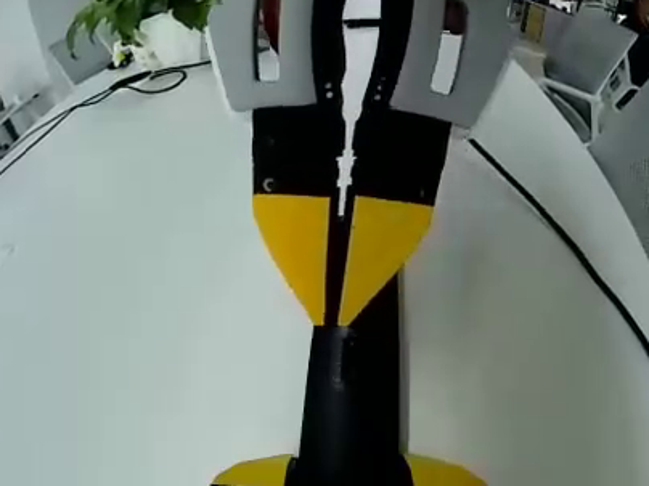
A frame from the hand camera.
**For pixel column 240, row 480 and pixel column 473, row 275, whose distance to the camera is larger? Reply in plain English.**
Pixel column 473, row 275.

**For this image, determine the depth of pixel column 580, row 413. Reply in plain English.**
The camera is 113 millimeters from pixel column 580, row 413.

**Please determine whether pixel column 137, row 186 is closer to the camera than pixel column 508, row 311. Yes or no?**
No.

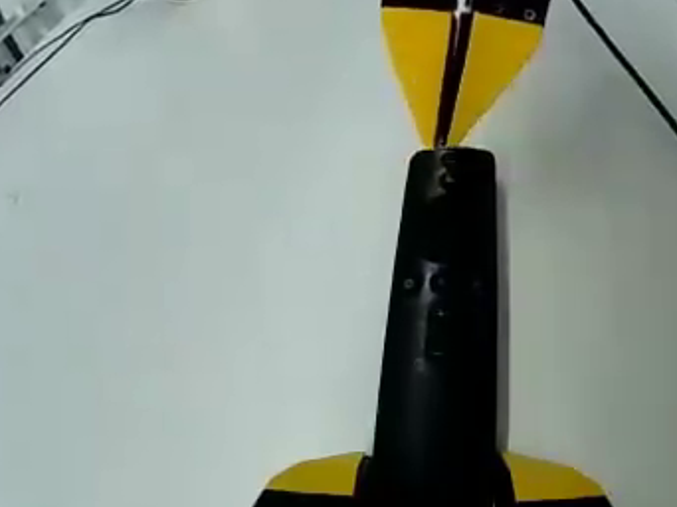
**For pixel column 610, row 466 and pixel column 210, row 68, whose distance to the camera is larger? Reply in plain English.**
Pixel column 210, row 68.

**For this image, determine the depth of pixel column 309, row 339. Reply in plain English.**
The camera is 157 millimeters from pixel column 309, row 339.

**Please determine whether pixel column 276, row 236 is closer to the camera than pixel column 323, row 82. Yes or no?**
Yes.

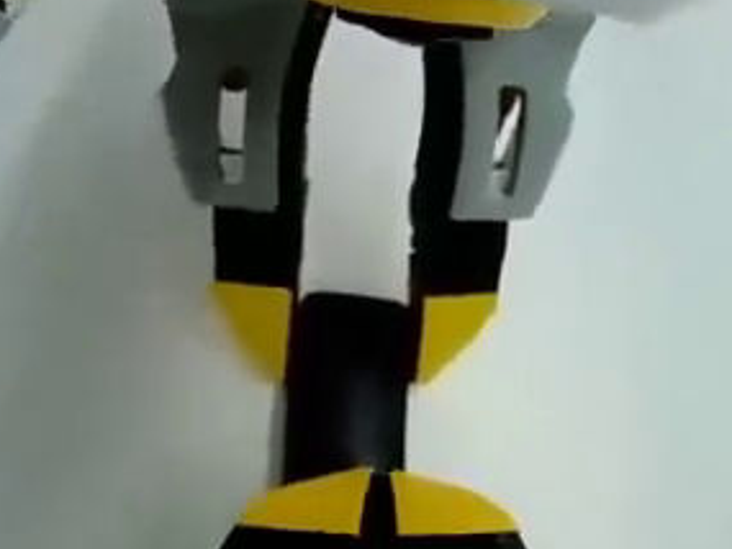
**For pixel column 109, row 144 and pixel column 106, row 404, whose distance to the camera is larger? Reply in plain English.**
Pixel column 109, row 144.

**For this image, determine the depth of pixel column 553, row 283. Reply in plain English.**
The camera is 207 millimeters from pixel column 553, row 283.

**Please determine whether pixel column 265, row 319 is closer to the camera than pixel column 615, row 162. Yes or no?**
Yes.

